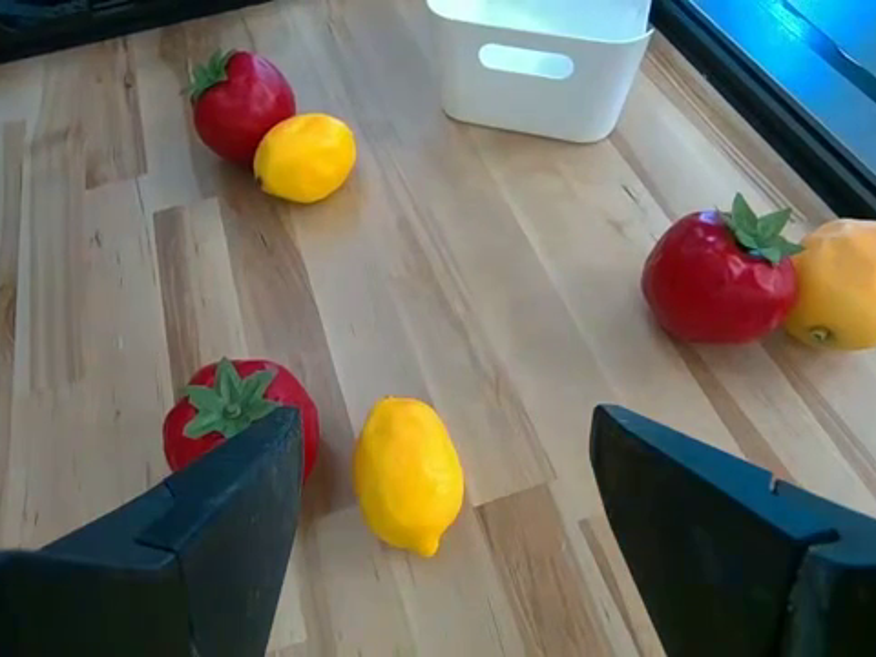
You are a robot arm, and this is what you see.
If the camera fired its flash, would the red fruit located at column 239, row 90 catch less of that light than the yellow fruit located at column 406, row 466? yes
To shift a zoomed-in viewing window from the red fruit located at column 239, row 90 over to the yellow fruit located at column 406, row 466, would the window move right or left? right
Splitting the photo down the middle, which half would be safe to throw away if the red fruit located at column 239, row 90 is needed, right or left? right
